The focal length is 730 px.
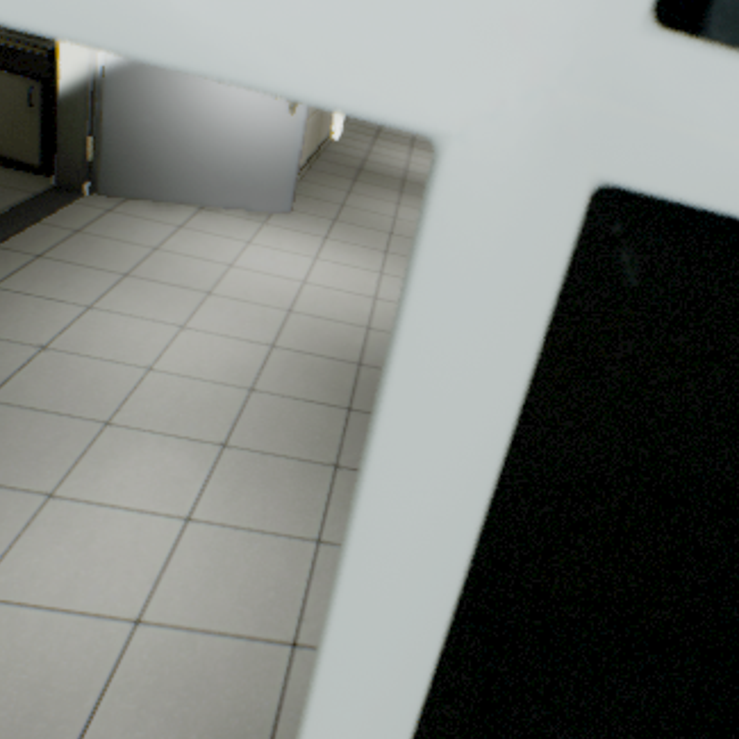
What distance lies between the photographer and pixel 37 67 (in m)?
5.53

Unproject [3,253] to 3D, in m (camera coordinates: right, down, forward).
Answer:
(-2.10, -0.70, 4.68)

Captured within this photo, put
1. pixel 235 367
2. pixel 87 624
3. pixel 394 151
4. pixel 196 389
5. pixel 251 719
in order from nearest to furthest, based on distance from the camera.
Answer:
pixel 251 719
pixel 87 624
pixel 196 389
pixel 235 367
pixel 394 151

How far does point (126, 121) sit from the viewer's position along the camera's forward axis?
5.52 meters

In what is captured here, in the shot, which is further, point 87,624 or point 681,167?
point 87,624

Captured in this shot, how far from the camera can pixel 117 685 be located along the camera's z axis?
2340 millimetres

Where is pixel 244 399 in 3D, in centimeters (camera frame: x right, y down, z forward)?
(-59, 14, 377)

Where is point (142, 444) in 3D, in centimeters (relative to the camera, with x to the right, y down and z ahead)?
(-94, 31, 333)

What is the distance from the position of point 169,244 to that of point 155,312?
1061 mm

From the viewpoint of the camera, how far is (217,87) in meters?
5.56

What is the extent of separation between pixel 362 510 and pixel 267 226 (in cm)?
577

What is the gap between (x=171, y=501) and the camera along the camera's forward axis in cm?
305

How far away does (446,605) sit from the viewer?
1.47 feet

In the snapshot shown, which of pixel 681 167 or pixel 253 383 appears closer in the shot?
pixel 681 167

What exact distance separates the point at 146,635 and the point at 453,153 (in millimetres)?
2479

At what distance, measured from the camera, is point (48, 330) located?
401cm

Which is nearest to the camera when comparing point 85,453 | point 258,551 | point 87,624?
point 87,624

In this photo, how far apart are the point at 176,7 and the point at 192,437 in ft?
10.6

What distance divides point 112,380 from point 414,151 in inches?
275

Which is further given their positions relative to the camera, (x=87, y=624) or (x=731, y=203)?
(x=87, y=624)

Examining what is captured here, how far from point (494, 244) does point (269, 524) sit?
110 inches

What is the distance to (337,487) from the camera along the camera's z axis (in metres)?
3.29

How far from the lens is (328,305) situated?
4.91 metres
